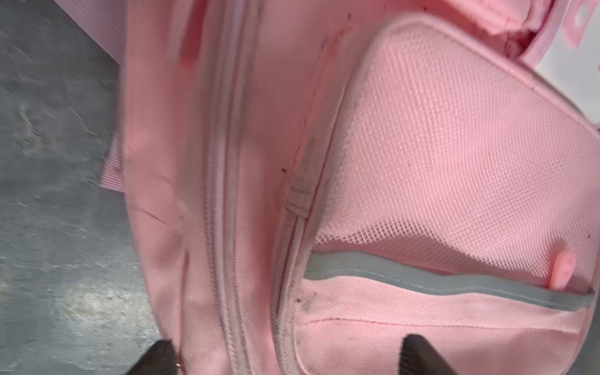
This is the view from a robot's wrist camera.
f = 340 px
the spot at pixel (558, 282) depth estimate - 20.4 cm
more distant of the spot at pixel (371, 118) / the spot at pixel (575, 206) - The spot at pixel (575, 206)
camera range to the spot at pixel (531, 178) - 17.8 cm
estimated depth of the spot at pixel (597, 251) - 22.3 cm
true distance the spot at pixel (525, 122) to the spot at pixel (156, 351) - 17.7 cm
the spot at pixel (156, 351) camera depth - 8.8 cm
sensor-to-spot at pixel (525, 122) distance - 16.4 cm
